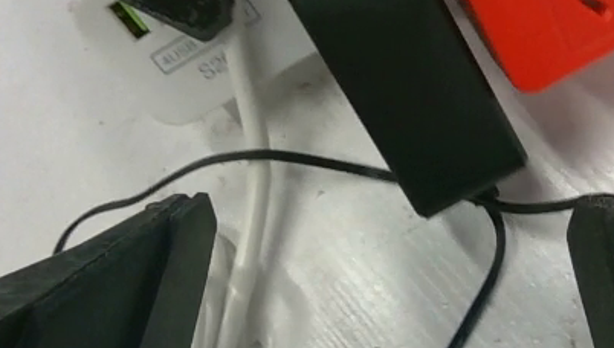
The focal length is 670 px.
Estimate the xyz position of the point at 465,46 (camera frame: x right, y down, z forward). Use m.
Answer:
(0.038, -0.030, 0.153)

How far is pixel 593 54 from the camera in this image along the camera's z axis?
14.7 centimetres

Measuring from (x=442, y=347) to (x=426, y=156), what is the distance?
60 millimetres

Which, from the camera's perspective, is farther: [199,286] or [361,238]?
[361,238]

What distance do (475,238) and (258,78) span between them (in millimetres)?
81

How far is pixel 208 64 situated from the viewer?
206 millimetres

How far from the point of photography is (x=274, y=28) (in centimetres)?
19.7

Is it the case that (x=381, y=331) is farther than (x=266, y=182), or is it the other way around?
(x=266, y=182)

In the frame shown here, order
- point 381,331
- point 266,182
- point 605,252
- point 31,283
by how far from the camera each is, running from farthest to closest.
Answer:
point 266,182 > point 381,331 > point 605,252 > point 31,283

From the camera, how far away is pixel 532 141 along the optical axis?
18.7 centimetres

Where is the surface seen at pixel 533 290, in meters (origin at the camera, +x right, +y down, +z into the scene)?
(0.063, 0.032, 0.179)

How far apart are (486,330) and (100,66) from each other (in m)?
0.182

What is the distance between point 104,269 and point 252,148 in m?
0.121

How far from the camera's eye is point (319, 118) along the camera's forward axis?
0.223 meters

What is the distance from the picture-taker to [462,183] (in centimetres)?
16.2

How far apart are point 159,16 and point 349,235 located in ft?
0.280

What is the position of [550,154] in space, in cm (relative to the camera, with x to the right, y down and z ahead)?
(7.0, -0.5, 18.4)

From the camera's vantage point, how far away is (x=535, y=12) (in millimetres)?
144

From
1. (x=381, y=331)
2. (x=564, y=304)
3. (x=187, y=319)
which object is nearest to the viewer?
(x=187, y=319)

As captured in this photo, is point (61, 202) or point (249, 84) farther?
point (61, 202)

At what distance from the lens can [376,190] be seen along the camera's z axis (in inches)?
8.18

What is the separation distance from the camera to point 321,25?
15.9cm

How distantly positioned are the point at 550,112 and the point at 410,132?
2.05 inches
